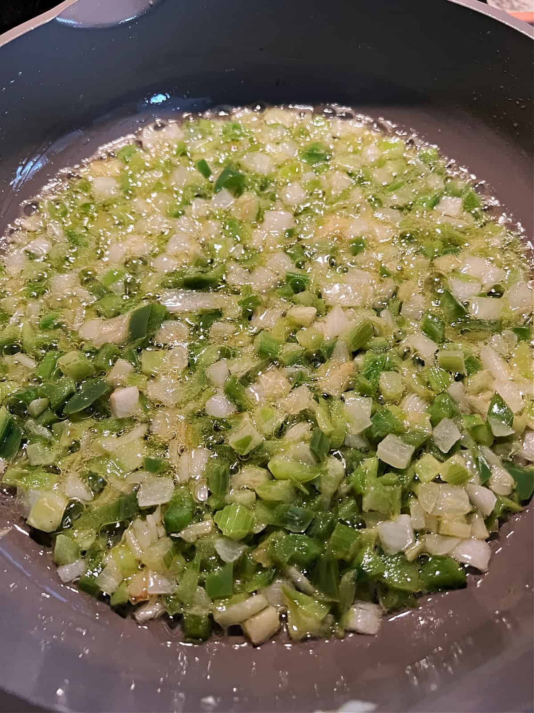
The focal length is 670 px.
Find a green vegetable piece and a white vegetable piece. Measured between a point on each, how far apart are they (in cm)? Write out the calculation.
Green vegetable piece: at (305, 615), depth ≈ 18.7 cm
White vegetable piece: at (240, 610), depth ≈ 18.7 cm
Offset in the image plane ≈ 1.8 cm
Depth offset = 18.7 - 18.7 = 0.0 cm
Straight-line distance = √(offset in the image plane² + depth offset²) = √(1.8² + 0.0²) = 1.8 cm
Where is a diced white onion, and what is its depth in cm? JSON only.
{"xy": [192, 300], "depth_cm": 23.8}
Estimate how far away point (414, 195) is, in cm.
26.9
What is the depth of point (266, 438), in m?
0.207
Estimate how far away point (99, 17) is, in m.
0.271
